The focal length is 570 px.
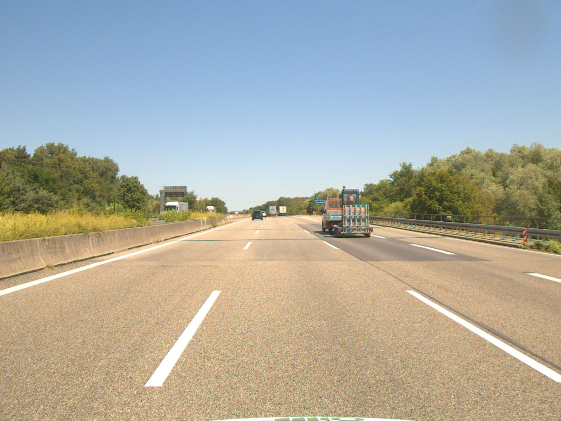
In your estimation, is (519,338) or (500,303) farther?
(500,303)

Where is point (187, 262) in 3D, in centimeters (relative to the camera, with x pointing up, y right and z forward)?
(-150, -282, 1722)

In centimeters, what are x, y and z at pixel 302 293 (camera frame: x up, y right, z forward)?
(-148, 42, 1058)

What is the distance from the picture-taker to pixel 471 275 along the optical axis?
13.6 m

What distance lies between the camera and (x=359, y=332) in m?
7.32

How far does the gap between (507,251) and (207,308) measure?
1564cm

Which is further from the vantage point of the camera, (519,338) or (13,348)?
(519,338)

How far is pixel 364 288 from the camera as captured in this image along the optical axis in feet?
37.4

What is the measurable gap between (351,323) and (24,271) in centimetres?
910

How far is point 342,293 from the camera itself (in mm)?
10689

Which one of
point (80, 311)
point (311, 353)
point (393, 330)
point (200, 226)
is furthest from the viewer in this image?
point (200, 226)

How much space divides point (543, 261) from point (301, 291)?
32.9 feet

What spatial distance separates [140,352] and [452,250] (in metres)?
17.7

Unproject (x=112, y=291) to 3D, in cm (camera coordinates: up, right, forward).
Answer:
(-151, -331, 1123)

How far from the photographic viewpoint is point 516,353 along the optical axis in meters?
6.17

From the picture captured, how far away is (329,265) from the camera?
16068 mm

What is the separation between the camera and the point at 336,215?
36.2m

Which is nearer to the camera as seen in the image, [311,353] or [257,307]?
[311,353]

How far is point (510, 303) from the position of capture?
31.1 feet

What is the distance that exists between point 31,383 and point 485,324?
18.6 ft

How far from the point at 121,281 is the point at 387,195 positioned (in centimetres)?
6928

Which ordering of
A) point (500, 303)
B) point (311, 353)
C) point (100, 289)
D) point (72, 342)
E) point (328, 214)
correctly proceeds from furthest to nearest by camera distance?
point (328, 214) > point (100, 289) > point (500, 303) > point (72, 342) > point (311, 353)

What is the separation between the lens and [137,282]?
481 inches
